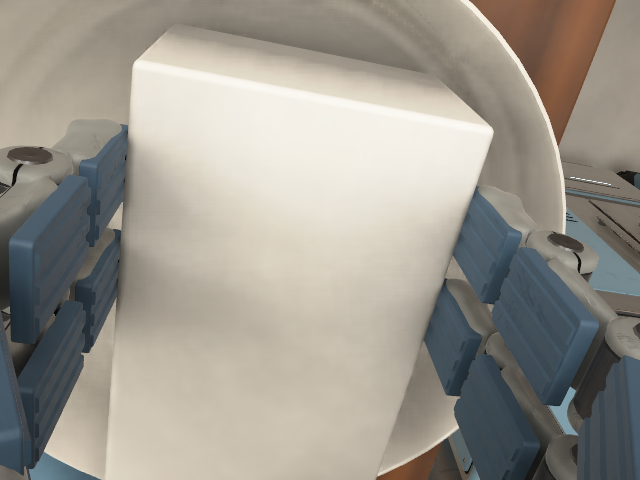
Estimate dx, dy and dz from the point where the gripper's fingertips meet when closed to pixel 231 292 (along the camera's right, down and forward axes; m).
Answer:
(-0.016, 0.007, 0.011)

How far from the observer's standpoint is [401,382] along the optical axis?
0.581 ft

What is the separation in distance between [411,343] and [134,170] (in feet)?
0.29

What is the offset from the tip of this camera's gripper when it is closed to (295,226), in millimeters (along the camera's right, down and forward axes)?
(1, -10, 3)

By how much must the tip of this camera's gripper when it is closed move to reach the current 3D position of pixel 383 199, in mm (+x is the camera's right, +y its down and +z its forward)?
(23, -16, 2)

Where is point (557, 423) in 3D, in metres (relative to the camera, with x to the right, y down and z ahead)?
(0.050, 0.038, 0.128)

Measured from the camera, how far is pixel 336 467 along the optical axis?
0.19 m

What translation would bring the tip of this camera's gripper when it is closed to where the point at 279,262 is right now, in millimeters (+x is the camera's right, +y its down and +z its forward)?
(-3, -1, 8)

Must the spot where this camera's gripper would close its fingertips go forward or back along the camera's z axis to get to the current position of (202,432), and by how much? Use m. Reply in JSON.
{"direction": "forward", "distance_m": 0.032}

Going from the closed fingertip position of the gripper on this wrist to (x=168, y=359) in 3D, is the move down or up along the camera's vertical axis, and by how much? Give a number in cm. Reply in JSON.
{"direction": "down", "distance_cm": 2.6}

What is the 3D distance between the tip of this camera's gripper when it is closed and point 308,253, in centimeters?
0.9

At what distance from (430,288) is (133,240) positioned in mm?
78

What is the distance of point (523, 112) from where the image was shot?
18.2 cm

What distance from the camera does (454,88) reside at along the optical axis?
203mm

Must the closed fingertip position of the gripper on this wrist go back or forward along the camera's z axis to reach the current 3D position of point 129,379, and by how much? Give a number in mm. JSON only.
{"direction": "forward", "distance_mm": 21}

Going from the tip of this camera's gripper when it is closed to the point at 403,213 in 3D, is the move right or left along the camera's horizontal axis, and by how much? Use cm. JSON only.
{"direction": "right", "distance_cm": 2.8}

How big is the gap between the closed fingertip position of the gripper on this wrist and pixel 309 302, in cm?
1.8

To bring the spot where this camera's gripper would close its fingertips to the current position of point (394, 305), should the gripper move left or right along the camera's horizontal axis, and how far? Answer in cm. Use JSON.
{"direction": "right", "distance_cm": 2.7}

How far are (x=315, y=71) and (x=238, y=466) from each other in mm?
120

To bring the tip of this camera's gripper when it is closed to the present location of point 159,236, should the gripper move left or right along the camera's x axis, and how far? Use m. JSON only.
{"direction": "left", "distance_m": 0.033}
